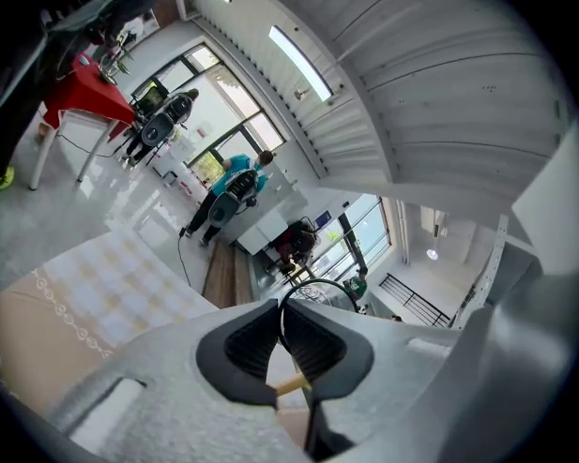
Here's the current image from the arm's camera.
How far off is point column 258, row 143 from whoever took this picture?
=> 3.12 metres
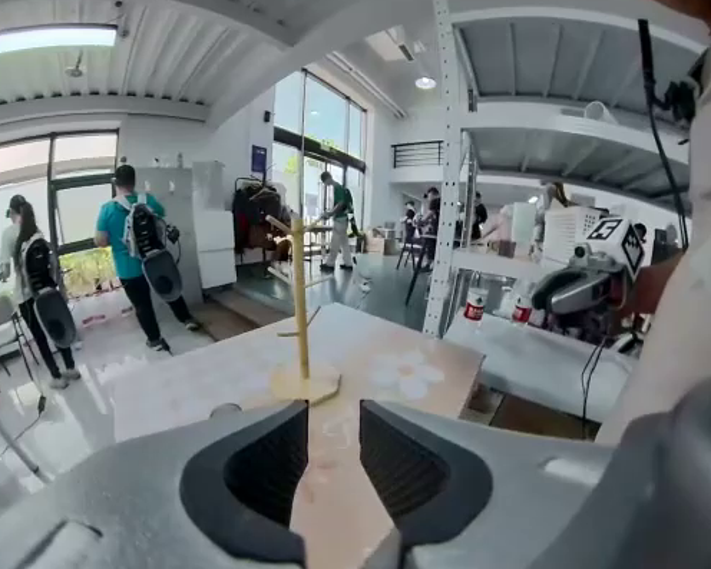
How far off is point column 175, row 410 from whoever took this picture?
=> 0.31 metres
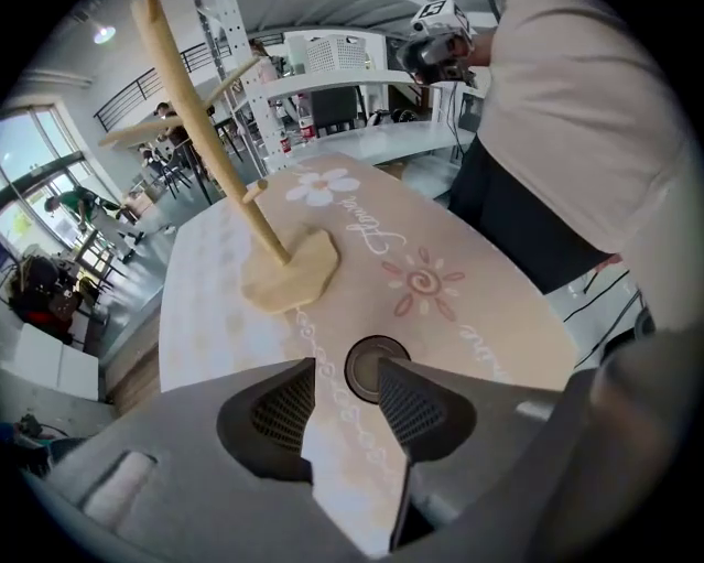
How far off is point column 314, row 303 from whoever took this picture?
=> 0.22 metres
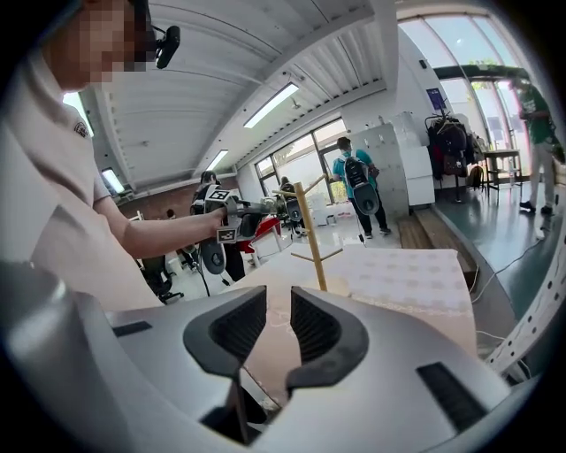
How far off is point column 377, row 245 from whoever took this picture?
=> 1.80 metres
